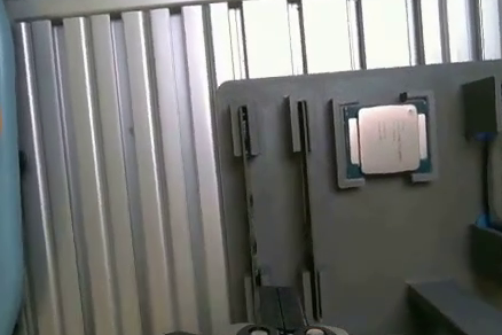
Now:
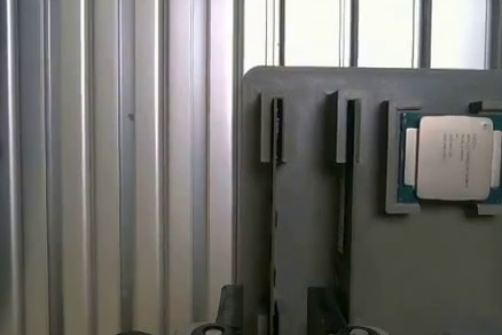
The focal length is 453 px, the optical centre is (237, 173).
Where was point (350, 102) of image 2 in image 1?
[299, 103]
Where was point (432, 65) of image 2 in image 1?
[366, 66]
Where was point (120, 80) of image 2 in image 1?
[119, 102]
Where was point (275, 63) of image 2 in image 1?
[242, 76]
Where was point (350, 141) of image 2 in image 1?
[302, 133]
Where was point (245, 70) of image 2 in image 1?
[218, 85]
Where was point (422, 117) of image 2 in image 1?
[360, 109]
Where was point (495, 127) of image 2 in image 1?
[419, 112]
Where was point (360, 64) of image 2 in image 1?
[309, 71]
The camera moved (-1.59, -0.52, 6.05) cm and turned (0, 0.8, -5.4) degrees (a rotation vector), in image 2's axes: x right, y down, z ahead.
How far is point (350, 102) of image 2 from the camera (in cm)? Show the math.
Same point in image 1: (299, 103)
Lens distortion: small
Without the rotation = (299, 103) rotated by (0, -0.8, 5.4) degrees = (299, 109)
Shift in x = 299 - 350 = -51 px
Pixels from centre = 299 - 237 = 62 px
Depth = (focal length · move right - pixels from centre · move ahead) / shift = (453 · (-1.59) - 62 · 6.05) / (-51) = (-720.27 - 375.1) / (-51) = -1095.37 / (-51) = 21.5 cm
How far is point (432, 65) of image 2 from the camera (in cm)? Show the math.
Same point in image 1: (366, 66)
Lens distortion: small
Without the rotation = (366, 66) rotated by (0, -0.8, 5.4) degrees = (369, 79)
Shift in x = 369 - 432 = -63 px
Pixels from centre = 369 - 237 = 132 px
Depth = (focal length · move right - pixels from centre · move ahead) / shift = (453 · (-1.59) - 132 · 6.05) / (-63) = (-720.27 - 798.6) / (-63) = -1518.87 / (-63) = 24.1 cm
